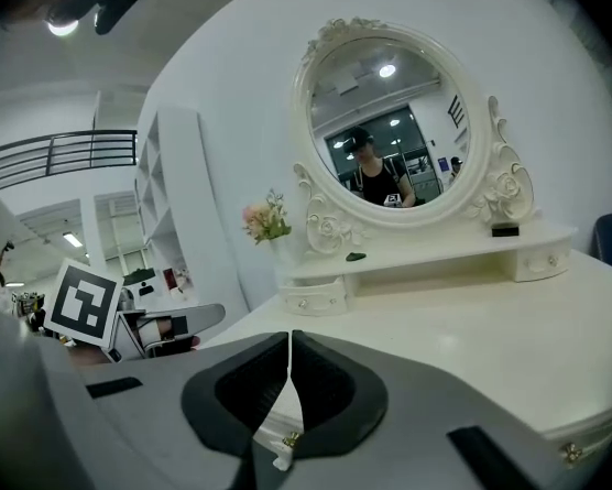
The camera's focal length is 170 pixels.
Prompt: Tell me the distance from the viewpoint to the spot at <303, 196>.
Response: approximately 530 millimeters

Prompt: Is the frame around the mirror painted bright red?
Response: No, it's creamy white.

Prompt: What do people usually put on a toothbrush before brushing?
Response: Toothpaste

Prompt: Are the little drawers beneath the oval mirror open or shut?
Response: They're shut.

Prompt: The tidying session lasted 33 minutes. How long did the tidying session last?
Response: The tidying session lasted 33 minutes.

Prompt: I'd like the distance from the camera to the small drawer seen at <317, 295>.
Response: approximately 360 millimeters

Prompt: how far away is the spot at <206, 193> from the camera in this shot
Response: approximately 768 millimeters

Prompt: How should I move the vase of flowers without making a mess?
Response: Hold the vase steady around its body and keep it upright so the flowers don't tip out.

